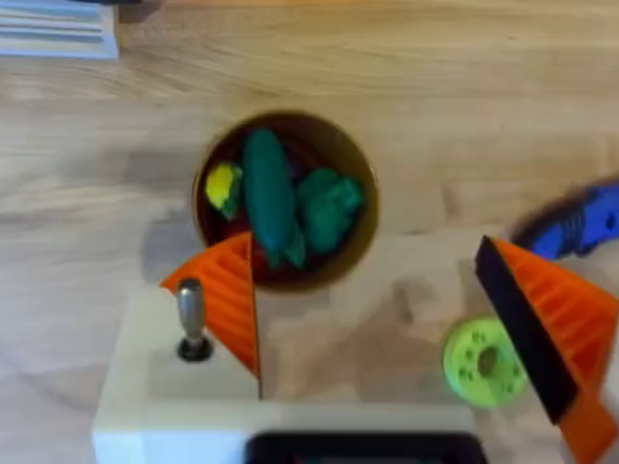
What's the actual width across the vegetable?
[a] 0.017 m
[b] 0.075 m
[c] 0.036 m
[d] 0.158 m
c

How long is the vegetable in reality?
[a] 0.160 m
[b] 0.101 m
b

